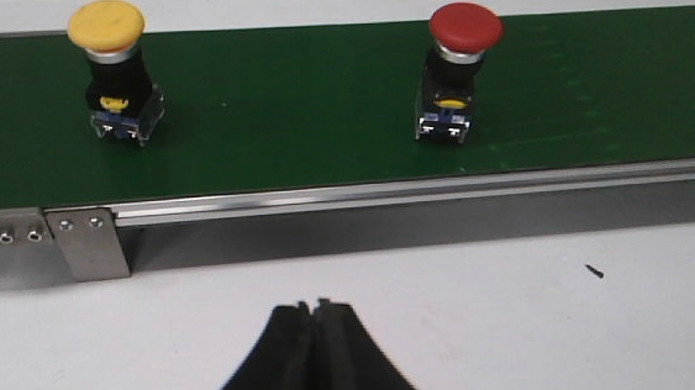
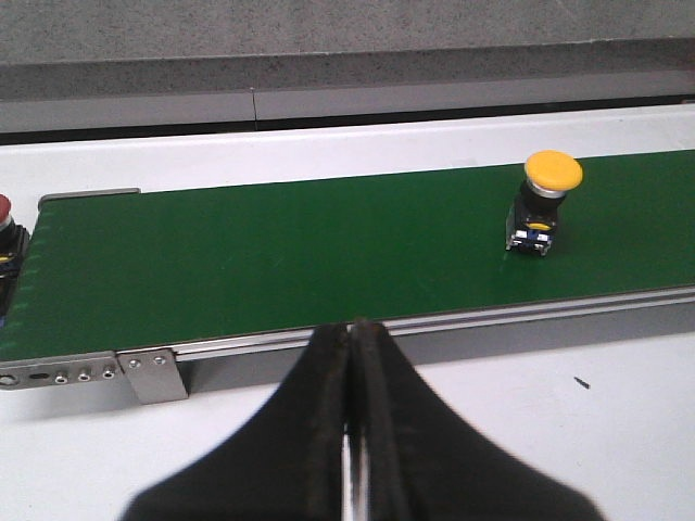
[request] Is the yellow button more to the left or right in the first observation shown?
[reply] left
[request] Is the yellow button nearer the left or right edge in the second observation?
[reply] right
